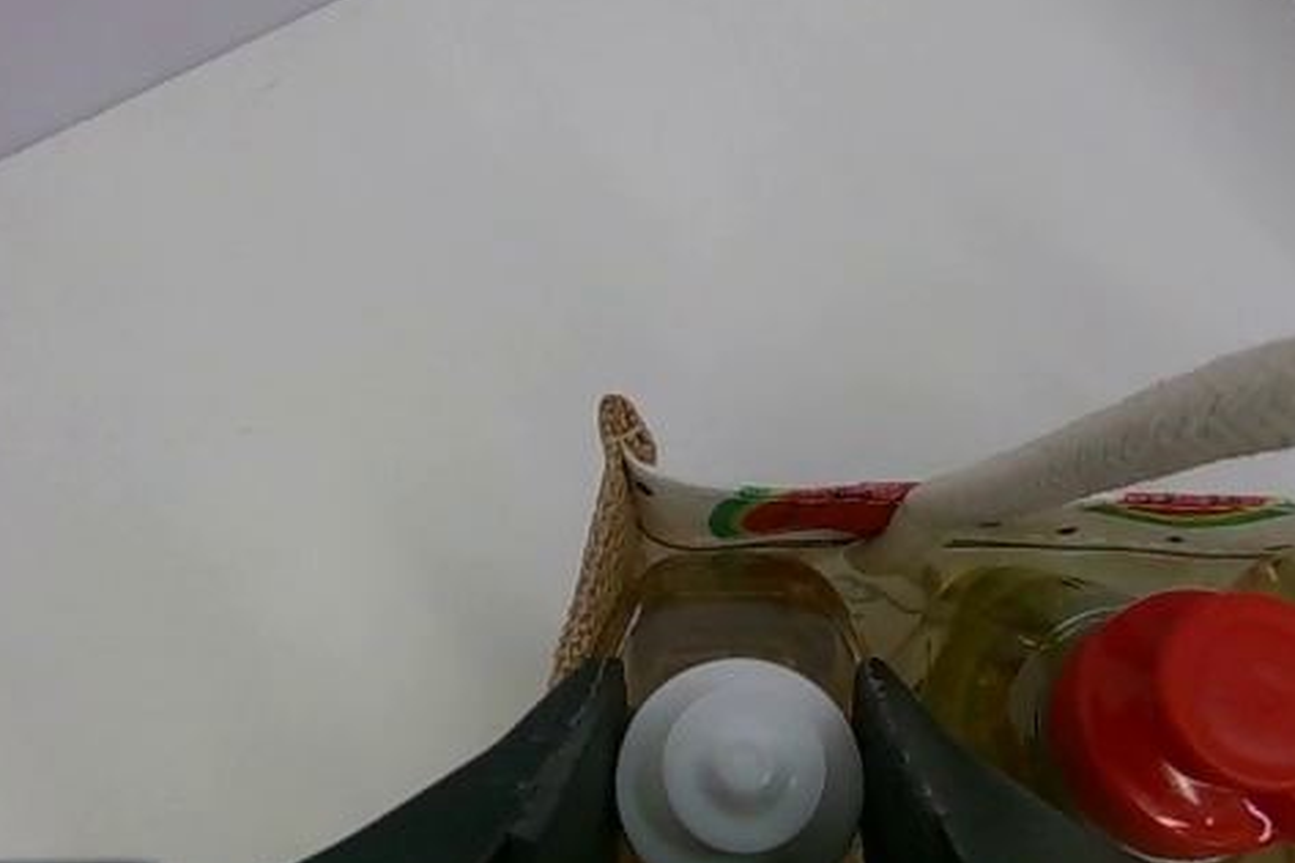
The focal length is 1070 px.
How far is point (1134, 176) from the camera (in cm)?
37.2
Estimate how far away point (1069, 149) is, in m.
0.375
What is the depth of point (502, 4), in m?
0.389
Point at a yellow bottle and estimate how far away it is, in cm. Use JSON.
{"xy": [726, 842], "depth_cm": 11.8}
